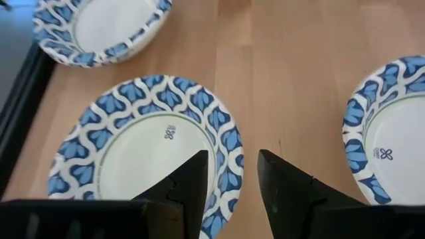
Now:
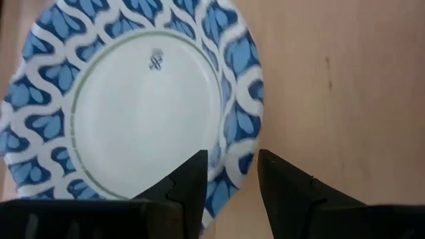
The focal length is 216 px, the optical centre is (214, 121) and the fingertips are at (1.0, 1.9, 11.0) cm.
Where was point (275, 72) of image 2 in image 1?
[250, 150]
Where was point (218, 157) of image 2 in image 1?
[214, 201]
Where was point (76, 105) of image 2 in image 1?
[104, 159]
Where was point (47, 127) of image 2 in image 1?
[82, 175]
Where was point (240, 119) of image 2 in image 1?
[230, 177]
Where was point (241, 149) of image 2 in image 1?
[229, 196]
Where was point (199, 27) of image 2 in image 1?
[205, 118]
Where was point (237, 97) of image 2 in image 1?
[228, 164]
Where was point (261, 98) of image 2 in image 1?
[243, 166]
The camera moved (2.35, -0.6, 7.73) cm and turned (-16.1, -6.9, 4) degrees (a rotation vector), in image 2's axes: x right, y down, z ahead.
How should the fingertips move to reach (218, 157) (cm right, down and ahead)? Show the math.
In image 1: (214, 201)
Lens distortion: small
With the camera's turn undone = (214, 201) rotated by (16.1, 6.9, -4) degrees = (243, 136)
Parallax in x = 243 - 218 = 25 px
Pixels from centre = 243 - 214 = 29 px
Depth = (focal length * move right - pixels from centre * move ahead) / parallax = (216 * 2.35 - 29 * 7.73) / 25 = (507.6 - 224.17) / 25 = 283.43 / 25 = 11.3 cm
Right of the camera = (x - centre x) * depth / focal length = (218 - 214) * 11.3 / 216 = 0.2 cm
Down from the camera = (y - centre y) * depth / focal length = (157 - 121) * 11.3 / 216 = 1.9 cm
From the fingertips = (right, down, depth) - fingertips = (0.2, 1.9, 11.3) - (1.0, 1.9, 11.0) = (-0.8, 0.0, 0.3) cm
Between the fingers? yes
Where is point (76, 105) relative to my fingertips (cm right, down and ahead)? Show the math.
In image 1: (104, 159)
Lens distortion: small
With the camera's turn undone = (104, 159) rotated by (16.1, 6.9, -4) degrees = (137, 104)
Parallax in x = 137 - 76 = 61 px
Pixels from centre = 137 - 214 = -77 px
Depth = (focal length * move right - pixels from centre * move ahead) / parallax = (216 * 2.35 - (-77) * 7.73) / 61 = (507.6 - (-595.21)) / 61 = 1102.81 / 61 = 18.1 cm
Right of the camera: about -11.8 cm
Down from the camera: about -1.4 cm
From the fingertips = (right, down, depth) - fingertips = (-11.8, -1.4, 18.1) - (1.0, 1.9, 11.0) = (-12.8, -3.3, 7.1) cm
Between the fingers? no
